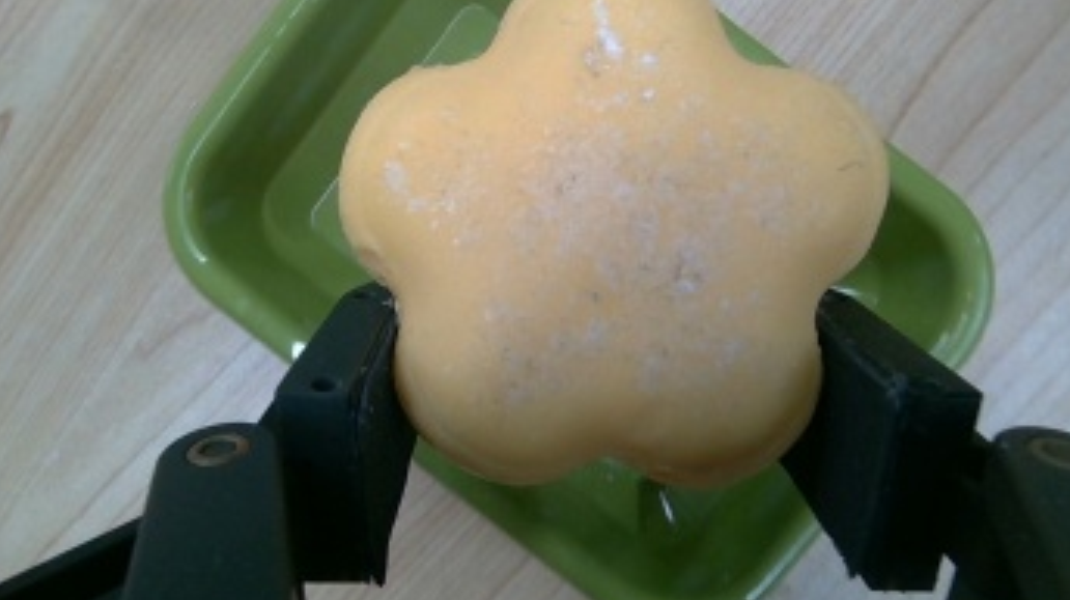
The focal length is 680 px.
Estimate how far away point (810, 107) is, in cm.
6.9
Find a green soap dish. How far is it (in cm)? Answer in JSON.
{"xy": [676, 558], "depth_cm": 12.8}
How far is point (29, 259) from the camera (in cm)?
15.8
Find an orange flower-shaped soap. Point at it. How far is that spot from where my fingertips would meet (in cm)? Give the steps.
Where the fingertips would meet: pixel (583, 329), depth ≈ 11.2 cm
Orange flower-shaped soap: pixel (617, 184), depth ≈ 6.8 cm
Ahead = object depth - fingertip depth = 6.8 - 11.2 = -4.4 cm
Right of the fingertips ≈ 0.0 cm
Down from the fingertips ≈ -1.5 cm
Straight-line distance = √(ahead² + right² + down²) = √((-4.4)² + 0.0² + (-1.5)²) = 4.6 cm
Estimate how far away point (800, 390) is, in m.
0.075
